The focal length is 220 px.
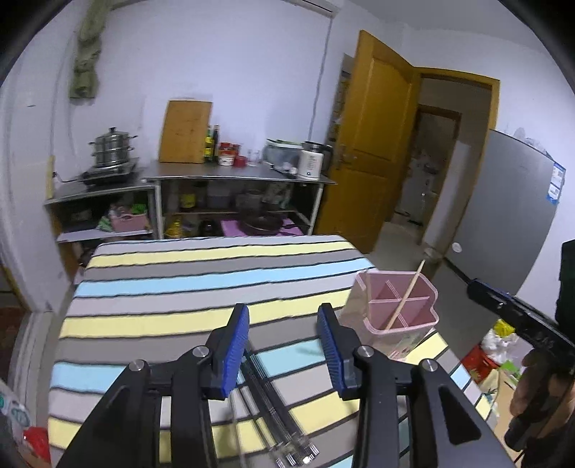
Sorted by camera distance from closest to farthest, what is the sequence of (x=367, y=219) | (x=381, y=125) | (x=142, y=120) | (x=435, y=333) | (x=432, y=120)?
(x=435, y=333), (x=142, y=120), (x=381, y=125), (x=367, y=219), (x=432, y=120)

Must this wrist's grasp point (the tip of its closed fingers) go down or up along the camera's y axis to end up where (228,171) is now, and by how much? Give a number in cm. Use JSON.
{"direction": "up", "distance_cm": 50.0}

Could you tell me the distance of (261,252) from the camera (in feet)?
1.87

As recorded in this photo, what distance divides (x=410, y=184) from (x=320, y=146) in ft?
9.18

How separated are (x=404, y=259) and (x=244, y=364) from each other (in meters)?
2.44

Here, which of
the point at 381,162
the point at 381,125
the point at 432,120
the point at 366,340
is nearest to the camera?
the point at 366,340

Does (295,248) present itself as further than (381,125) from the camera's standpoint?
No

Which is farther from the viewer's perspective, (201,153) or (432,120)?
(432,120)

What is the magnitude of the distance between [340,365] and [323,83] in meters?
1.95

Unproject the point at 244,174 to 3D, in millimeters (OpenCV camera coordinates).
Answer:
(-235, -451, 1218)

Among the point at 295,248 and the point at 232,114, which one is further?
the point at 232,114

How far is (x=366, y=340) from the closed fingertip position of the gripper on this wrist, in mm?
198

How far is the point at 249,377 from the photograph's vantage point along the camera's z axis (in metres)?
0.28

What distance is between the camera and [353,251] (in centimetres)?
66.8

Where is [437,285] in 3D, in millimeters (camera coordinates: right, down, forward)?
(866, 191, 1026)

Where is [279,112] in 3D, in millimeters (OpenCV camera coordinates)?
(-41, -1043, 1422)

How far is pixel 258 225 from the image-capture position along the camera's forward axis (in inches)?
55.38

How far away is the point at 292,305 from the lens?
427 mm

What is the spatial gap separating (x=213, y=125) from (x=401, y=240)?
8.675ft

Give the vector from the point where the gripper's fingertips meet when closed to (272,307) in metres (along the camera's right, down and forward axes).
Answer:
(-0.023, 0.071, 0.280)

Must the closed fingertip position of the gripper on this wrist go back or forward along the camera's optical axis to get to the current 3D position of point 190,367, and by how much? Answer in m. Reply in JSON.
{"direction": "back", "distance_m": 0.066}

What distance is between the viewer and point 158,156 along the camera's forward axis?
49.00 inches

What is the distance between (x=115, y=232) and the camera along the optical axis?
95.9 centimetres

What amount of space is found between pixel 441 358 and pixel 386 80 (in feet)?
5.95

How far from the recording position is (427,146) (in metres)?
2.89

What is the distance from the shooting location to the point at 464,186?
78.78 inches

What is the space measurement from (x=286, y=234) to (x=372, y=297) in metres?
1.17
